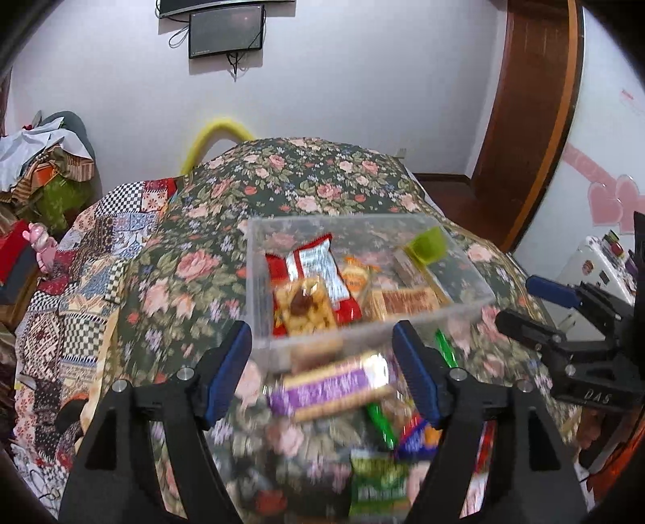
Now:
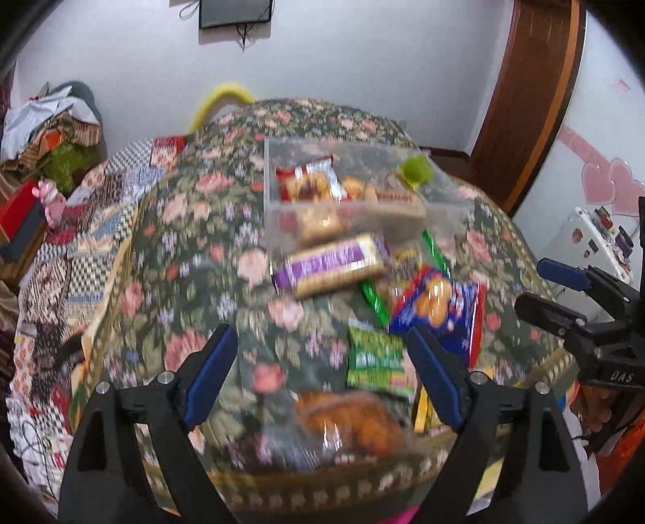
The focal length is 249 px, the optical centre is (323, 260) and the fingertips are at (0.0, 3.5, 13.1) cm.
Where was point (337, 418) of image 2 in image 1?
out of view
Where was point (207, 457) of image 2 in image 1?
out of view
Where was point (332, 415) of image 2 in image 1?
out of view
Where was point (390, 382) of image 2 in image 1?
[392, 510]
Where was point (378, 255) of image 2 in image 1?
[384, 377]
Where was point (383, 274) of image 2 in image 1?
[389, 396]
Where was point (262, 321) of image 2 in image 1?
[260, 449]
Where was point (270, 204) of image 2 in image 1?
[256, 339]
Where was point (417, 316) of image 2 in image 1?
[425, 446]
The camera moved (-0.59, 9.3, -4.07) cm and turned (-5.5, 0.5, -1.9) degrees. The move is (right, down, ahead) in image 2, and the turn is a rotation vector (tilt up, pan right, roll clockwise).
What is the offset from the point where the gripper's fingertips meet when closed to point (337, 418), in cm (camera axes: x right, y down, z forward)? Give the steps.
In image 1: out of view, so can't triangulate
Depth ≈ 13.8 cm
Right of the camera ≈ 0.9 cm
Down from the camera ≈ 10.3 cm
Offset = (right, down, depth) - fingertips = (0.9, 10.3, 13.8) - (0.0, 3.5, 13.1) = (0.9, 6.8, 0.7) cm
If I closed now, would that point be between the fingertips? no
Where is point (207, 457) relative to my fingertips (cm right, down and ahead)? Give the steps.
In image 1: out of view, so can't triangulate
Depth ≈ 14.1 cm
Right of the camera ≈ -9.8 cm
Down from the camera ≈ 16.5 cm
Offset = (right, down, depth) - fingertips = (-9.8, 16.5, 14.1) - (0.0, 3.5, 13.1) = (-9.8, 13.0, 1.0) cm
If I closed now, would that point be between the fingertips? no
